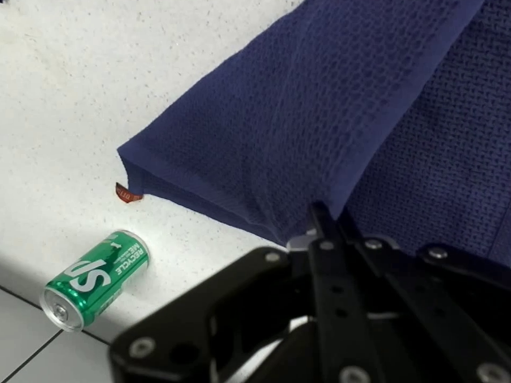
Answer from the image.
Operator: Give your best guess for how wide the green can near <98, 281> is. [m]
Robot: 0.055 m.
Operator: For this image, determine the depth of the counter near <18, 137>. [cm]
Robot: 45.6 cm.
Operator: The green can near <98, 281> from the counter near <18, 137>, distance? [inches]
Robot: 8.1 in.
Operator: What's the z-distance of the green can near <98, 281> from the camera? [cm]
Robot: 38.4 cm.
